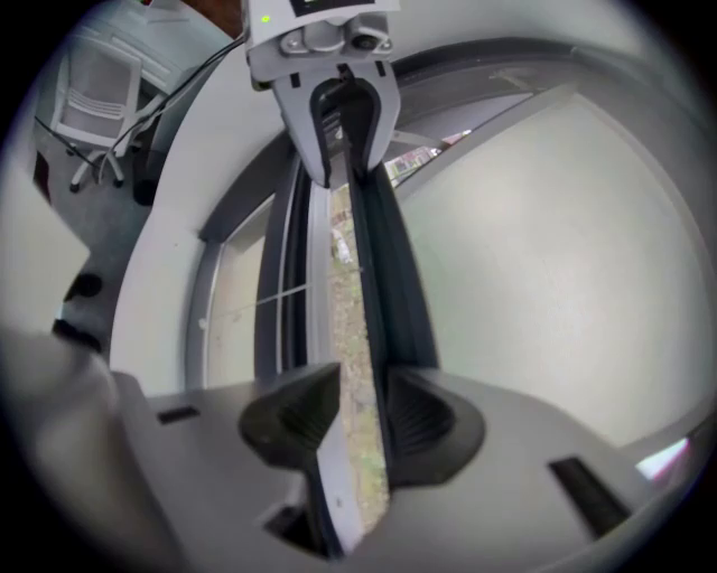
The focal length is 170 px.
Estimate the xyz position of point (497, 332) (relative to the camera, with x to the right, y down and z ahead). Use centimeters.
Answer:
(27.3, 10.3, 27.7)

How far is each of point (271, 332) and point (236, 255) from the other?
794mm

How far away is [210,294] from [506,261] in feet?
3.253

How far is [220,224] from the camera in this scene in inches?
22.39

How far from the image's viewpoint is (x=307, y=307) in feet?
0.578

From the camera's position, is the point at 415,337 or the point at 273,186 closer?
the point at 415,337

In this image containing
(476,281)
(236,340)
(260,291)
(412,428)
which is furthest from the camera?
(236,340)

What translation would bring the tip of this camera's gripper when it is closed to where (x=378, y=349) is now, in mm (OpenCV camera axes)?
(18, -7, 2)

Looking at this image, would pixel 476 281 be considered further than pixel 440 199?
No

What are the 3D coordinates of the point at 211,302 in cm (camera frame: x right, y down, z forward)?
(-63.4, 8.8, 56.7)

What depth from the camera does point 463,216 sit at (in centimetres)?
37.0

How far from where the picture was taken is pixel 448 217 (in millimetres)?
399

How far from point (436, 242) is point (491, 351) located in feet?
0.954

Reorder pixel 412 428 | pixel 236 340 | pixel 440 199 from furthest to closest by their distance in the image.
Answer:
pixel 236 340, pixel 440 199, pixel 412 428

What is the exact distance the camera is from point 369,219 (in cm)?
13.6

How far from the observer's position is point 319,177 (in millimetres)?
132

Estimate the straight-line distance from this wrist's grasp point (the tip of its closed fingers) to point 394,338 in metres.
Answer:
0.033

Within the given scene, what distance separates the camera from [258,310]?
195mm

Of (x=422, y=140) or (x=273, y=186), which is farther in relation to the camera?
(x=273, y=186)

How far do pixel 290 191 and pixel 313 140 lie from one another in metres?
0.139

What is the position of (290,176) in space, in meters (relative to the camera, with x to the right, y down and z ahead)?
(-0.122, -0.181, 0.248)

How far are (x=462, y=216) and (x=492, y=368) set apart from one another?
356 millimetres

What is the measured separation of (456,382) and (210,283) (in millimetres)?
867

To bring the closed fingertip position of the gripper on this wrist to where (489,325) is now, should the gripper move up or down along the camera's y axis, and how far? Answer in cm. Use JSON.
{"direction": "down", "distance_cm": 3.6}

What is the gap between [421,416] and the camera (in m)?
0.062

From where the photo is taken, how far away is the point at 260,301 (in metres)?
0.196

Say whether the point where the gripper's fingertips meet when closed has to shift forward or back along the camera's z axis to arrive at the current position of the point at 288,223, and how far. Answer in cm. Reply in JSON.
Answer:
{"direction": "forward", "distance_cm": 9.9}
